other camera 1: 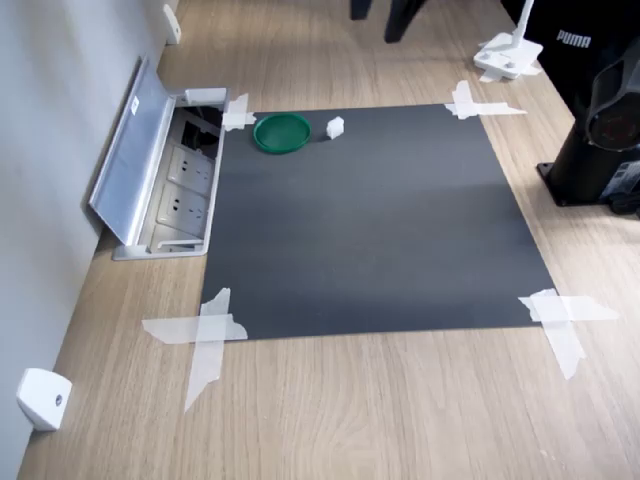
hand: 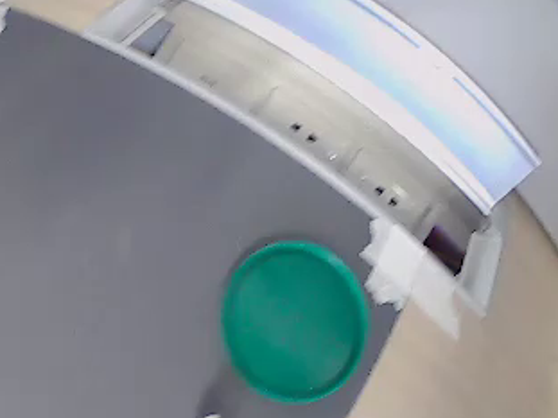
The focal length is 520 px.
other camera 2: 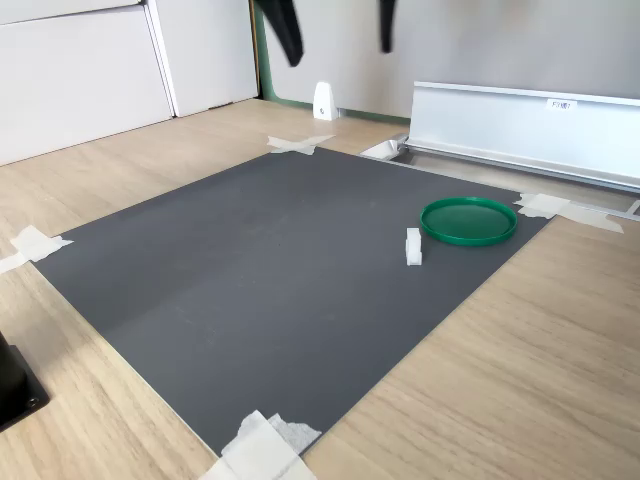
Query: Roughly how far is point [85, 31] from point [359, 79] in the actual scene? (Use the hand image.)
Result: 20.4 cm
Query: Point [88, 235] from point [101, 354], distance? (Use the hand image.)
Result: 6.3 cm
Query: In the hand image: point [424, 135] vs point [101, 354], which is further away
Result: point [424, 135]
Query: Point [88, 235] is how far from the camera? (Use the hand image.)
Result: 25.7 cm
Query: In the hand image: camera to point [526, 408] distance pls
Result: 31.9 cm
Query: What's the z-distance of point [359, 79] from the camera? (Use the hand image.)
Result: 36.8 cm
